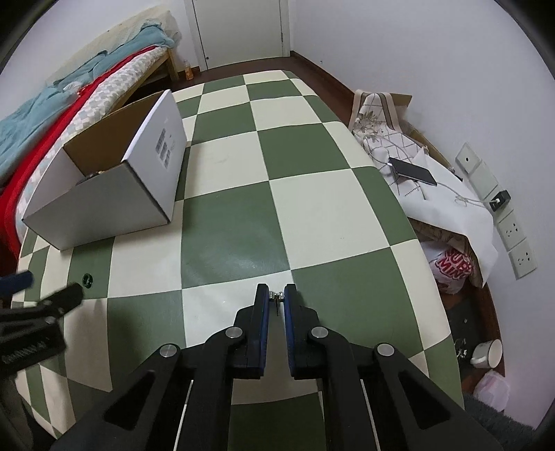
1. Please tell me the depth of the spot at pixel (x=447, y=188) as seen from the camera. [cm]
43.2
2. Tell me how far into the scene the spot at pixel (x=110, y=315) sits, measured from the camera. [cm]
11.7
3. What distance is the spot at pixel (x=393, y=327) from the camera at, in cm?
10.8
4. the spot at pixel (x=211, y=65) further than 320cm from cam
no
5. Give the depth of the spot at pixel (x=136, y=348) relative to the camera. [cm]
10.7
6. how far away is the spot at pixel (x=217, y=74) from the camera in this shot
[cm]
139.8
